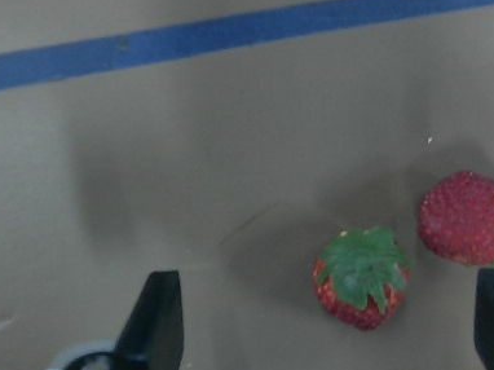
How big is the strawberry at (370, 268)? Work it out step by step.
Physical span ≈ 3.0 cm
Opposite edges: (328, 311), (394, 244)
Apparent span = √((394 - 328)² + (311 - 244)²) = 94 px
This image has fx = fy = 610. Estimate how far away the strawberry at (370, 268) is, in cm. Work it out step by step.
Depth = focal length × physical span / apparent span = 610 × 3.0 / 94 = 19.5 cm
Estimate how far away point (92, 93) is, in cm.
17.7
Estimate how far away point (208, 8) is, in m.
0.183
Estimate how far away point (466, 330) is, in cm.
23.4
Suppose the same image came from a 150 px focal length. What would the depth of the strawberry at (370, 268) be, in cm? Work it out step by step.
Depth = focal length × physical span / apparent span = 150 × 3.0 / 94 = 4.8 cm
